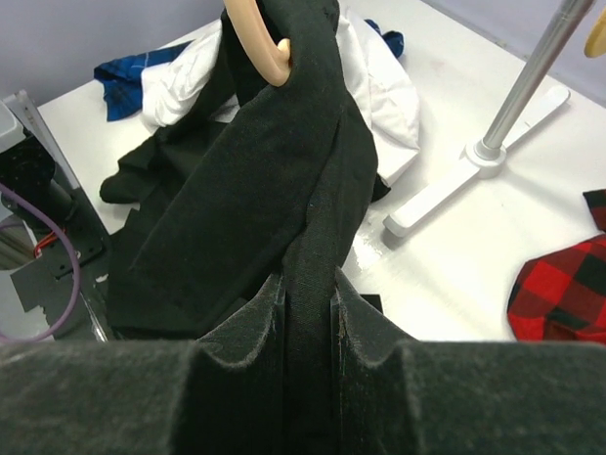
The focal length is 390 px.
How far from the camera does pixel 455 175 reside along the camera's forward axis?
51.5 cm

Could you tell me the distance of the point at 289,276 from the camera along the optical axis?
11.6cm

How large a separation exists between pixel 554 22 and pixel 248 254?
39.0cm

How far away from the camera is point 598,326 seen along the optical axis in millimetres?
392

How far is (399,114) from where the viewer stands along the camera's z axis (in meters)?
0.499

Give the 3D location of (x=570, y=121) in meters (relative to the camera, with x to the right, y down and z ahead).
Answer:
(0.404, -0.159, 0.566)

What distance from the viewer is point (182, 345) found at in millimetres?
35

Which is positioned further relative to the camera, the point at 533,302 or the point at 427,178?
the point at 427,178

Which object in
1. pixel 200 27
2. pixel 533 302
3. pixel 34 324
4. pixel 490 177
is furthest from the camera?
pixel 200 27

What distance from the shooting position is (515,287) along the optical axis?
0.440 metres

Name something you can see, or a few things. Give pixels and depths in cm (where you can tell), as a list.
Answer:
- hanger (254, 31)
- shirt (246, 189): 11.9 cm

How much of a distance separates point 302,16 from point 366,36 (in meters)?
0.501

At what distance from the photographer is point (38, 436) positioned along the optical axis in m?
0.030

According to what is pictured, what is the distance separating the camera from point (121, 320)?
462 millimetres

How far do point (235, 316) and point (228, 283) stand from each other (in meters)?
0.045

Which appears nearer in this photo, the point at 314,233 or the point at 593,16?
the point at 314,233

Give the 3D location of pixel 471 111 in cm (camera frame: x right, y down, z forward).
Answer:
(26.4, -18.2, 59.3)

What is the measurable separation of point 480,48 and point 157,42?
0.611m
